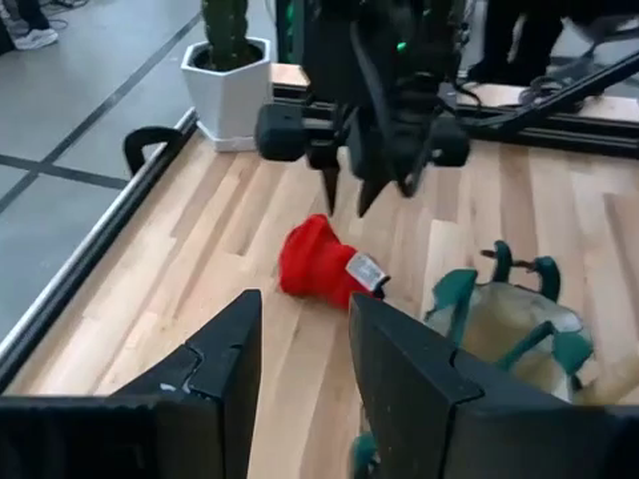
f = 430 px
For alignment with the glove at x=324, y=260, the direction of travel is right.
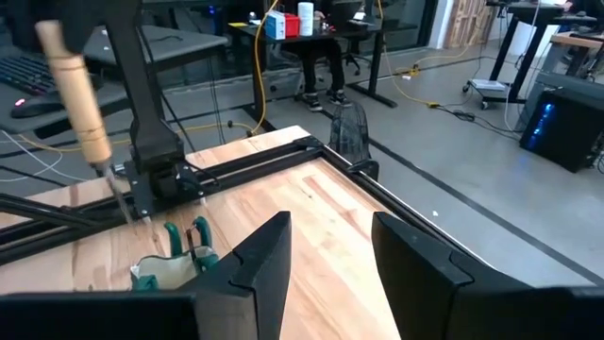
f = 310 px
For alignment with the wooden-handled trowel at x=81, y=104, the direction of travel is left.
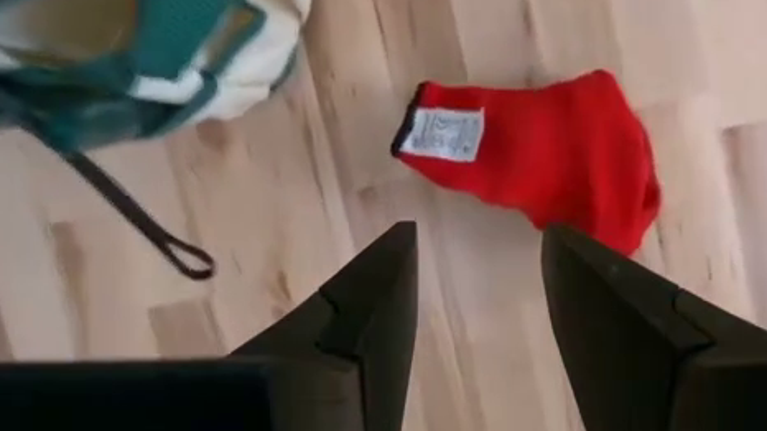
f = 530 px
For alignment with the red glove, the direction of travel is right.
